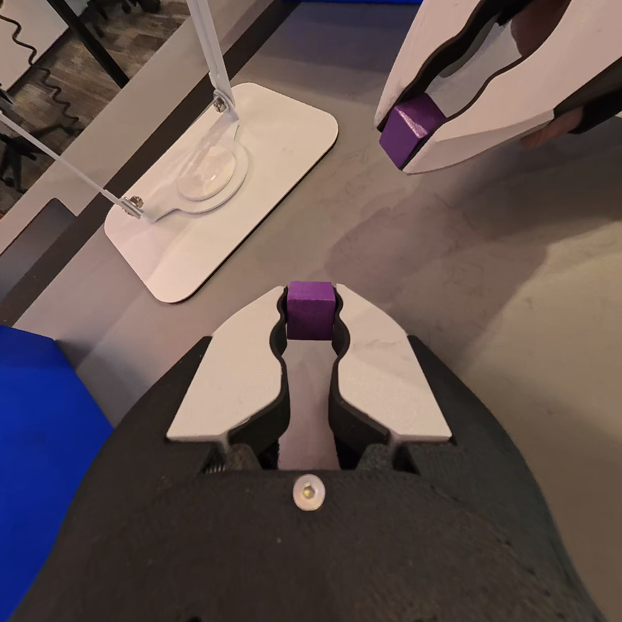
How distant is the purple cube at pixel <309, 313> from the surface at <273, 27>?

~0.403 metres

How far does the camera sit from the purple cube at pixel <309, 313>?

Roughly 0.109 metres.

Please tell me the depth of the surface at <170, 290> as seen from the camera.

Roughly 0.225 metres from the viewpoint.

